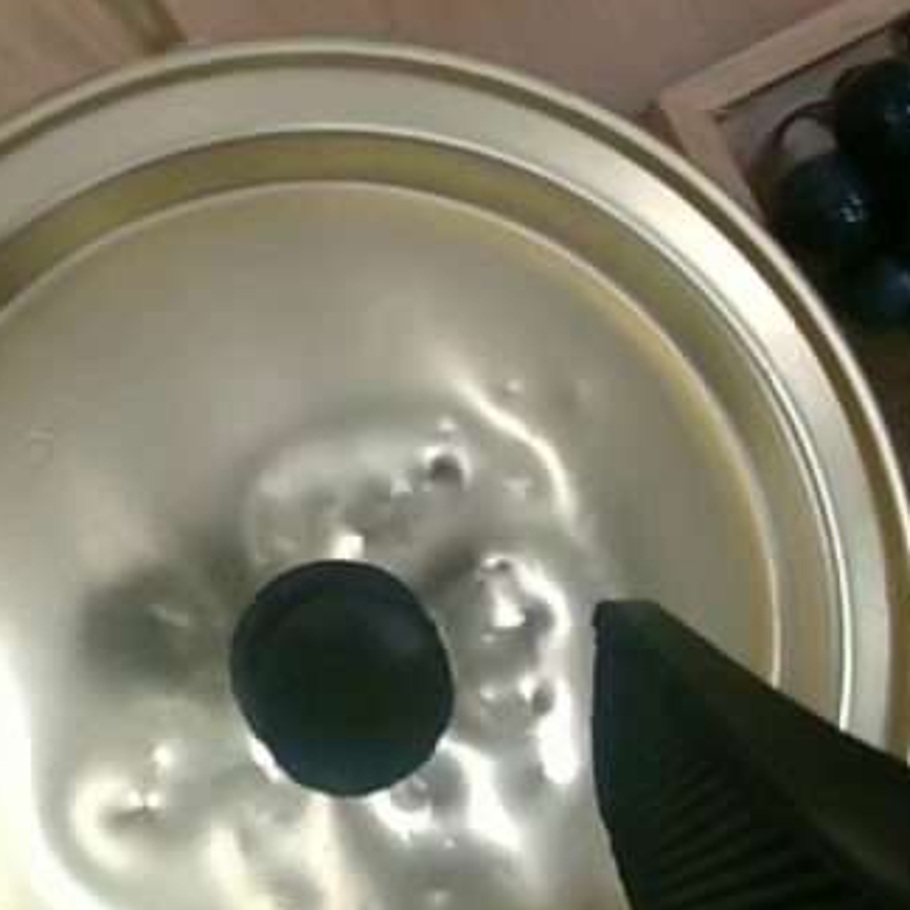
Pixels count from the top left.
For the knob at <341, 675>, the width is 1 inch.
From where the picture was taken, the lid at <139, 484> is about 6 inches away.
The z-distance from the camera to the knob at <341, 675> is 5 inches.
